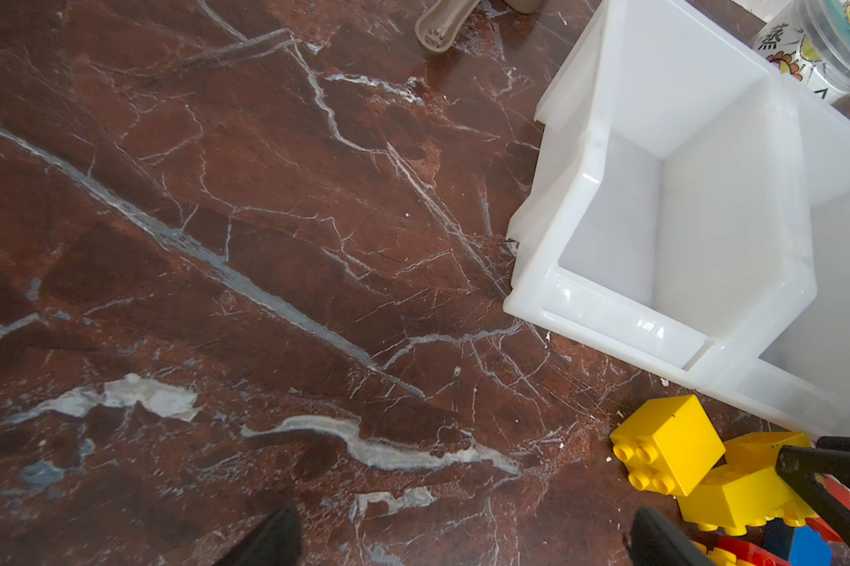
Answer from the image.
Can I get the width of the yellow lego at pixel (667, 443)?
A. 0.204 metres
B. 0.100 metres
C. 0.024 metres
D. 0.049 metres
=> D
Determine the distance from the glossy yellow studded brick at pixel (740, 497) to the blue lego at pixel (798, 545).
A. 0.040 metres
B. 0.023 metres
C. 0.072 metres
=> C
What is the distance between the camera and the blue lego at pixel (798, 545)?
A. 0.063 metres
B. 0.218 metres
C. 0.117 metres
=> B
